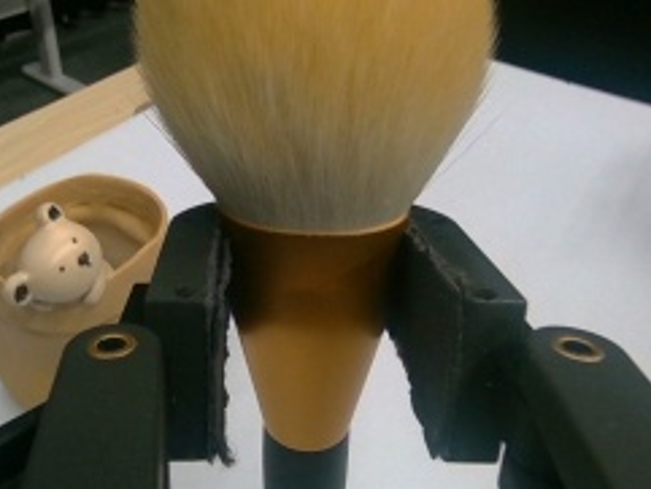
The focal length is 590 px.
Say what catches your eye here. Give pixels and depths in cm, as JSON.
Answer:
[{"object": "makeup brush", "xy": [311, 82], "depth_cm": 6.9}, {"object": "small tan pot", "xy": [68, 279], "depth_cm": 18.6}]

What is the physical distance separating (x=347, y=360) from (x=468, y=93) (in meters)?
0.045

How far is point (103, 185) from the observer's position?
254 millimetres

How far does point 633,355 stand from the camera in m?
0.321

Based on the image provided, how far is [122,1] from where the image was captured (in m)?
2.251

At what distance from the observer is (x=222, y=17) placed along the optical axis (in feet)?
0.215

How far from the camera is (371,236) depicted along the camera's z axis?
0.086 metres

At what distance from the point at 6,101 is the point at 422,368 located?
1.998 m

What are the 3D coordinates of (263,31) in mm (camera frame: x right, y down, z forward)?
(-7, -24, 65)

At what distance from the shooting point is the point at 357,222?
84 mm

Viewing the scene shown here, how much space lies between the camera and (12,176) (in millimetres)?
400

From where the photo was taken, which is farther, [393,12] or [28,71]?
[28,71]

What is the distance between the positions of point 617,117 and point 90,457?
0.539 m

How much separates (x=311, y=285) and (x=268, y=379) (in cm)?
1.9

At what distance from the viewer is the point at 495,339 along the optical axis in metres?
0.076

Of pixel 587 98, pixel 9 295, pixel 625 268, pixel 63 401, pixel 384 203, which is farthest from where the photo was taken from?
pixel 587 98

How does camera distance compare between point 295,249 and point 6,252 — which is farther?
point 6,252

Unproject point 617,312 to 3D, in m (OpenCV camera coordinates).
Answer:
(0.158, 0.036, 0.343)
